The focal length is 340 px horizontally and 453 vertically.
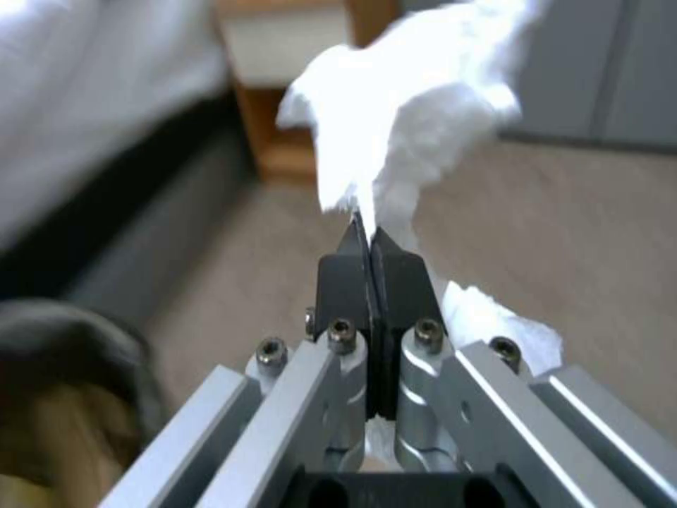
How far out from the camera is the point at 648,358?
577 mm

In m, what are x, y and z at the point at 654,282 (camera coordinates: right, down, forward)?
(0.609, 0.044, 0.657)

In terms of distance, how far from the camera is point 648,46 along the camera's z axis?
2.634ft

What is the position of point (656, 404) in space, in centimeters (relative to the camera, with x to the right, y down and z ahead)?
(49.7, 18.0, 53.3)

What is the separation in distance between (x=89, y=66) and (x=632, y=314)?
3.640 ft

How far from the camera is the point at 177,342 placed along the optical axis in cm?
81.3

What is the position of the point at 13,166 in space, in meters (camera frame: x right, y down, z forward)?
(-0.572, -0.112, 0.593)

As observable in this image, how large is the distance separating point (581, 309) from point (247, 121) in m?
0.926

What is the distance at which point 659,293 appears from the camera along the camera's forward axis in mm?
642

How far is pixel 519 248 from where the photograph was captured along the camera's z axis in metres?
0.772

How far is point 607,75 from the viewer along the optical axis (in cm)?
86.3

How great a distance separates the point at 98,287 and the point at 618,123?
1.328m

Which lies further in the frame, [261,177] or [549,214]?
[261,177]

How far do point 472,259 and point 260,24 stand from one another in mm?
656

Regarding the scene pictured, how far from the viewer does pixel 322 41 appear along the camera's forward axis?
2.594ft

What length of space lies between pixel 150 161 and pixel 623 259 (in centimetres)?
107.8

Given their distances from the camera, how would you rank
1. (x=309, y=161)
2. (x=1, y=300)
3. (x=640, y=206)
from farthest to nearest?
(x=309, y=161) → (x=640, y=206) → (x=1, y=300)

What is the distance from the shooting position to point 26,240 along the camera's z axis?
632mm

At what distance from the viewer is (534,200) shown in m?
0.848

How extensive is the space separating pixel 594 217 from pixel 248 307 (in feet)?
2.710

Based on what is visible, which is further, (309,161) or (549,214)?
(309,161)

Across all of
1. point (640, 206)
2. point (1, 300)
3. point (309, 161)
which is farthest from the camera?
point (309, 161)
